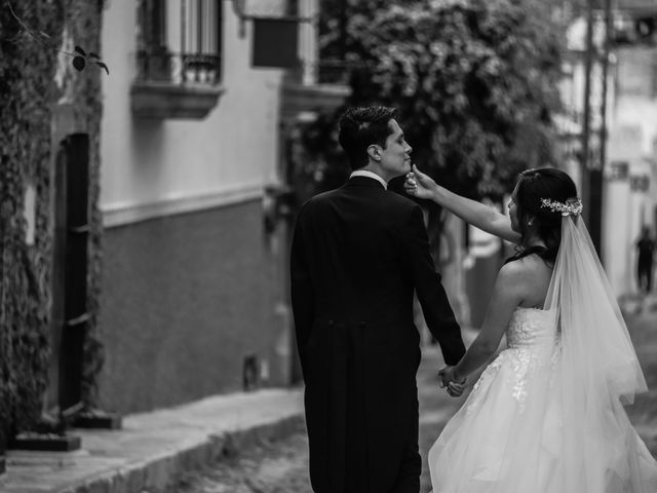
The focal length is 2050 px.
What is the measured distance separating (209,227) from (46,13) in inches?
278

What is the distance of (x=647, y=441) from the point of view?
16.0 metres

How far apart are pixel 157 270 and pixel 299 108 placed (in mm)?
6426

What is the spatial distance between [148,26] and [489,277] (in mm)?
24794

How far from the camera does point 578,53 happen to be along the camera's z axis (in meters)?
37.5

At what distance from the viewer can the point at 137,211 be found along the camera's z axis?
52.4 feet

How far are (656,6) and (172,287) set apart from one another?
26.8 metres

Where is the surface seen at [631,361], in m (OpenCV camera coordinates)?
(1.25, 0.47, 8.43)

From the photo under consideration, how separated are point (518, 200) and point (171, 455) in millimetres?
4778

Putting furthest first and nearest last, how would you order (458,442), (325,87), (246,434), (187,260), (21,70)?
1. (325,87)
2. (187,260)
3. (246,434)
4. (21,70)
5. (458,442)

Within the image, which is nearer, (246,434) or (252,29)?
(246,434)

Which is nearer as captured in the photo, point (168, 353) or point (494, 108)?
point (168, 353)

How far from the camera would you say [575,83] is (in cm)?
5082

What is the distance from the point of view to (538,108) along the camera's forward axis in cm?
2609

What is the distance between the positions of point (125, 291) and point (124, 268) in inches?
7.5

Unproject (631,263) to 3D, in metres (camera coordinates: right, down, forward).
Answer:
(8.68, 0.48, 58.70)

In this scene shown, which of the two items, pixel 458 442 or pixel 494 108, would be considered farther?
pixel 494 108

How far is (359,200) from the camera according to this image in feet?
26.5

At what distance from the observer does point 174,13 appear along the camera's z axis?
17249mm

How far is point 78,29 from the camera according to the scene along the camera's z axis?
1359cm

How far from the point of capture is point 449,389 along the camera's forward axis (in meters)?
8.62

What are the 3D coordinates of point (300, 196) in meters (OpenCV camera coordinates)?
(-0.36, -0.63, 26.13)

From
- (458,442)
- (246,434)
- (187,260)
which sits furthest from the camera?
(187,260)
